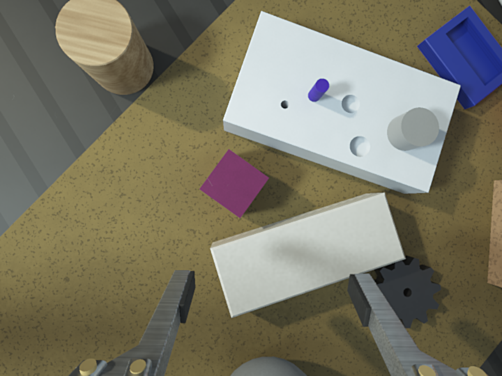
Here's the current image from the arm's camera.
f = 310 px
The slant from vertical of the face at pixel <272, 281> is 90 deg.
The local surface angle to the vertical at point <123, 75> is 0 deg.
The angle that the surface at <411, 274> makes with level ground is 0 deg.
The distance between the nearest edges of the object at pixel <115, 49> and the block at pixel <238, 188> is 8.0 centimeters.
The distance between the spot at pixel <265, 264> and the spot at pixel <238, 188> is 5.2 centimeters.
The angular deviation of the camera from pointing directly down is 5 deg.
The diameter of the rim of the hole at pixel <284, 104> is 0.6 centimeters.
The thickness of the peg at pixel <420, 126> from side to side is 2.5 centimeters.
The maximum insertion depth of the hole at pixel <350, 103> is 0.5 centimeters.
